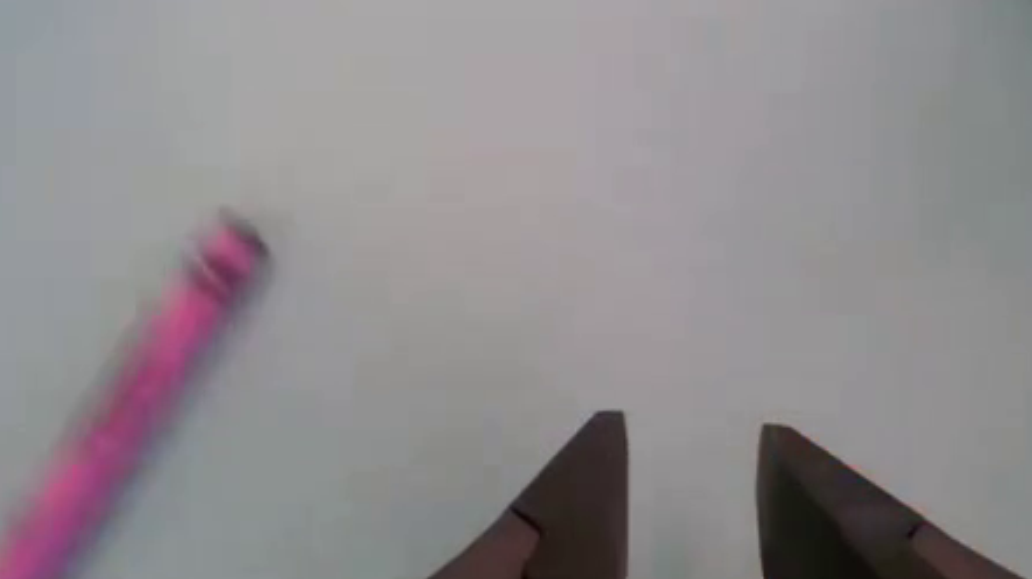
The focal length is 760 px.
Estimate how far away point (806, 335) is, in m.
0.16
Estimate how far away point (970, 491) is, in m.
0.16
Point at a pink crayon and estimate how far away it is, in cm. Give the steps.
Location: (19, 573)
Edge pixels: (73, 435), (131, 475)
Size in the image = √((131 - 73)² + (475 - 435)²) = 70 px
Physical size ≈ 1.2 cm
Distance = focal length · physical size / size in the image = 760 · 1.2 / 70 = 13.0 cm
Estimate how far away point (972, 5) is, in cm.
18.4
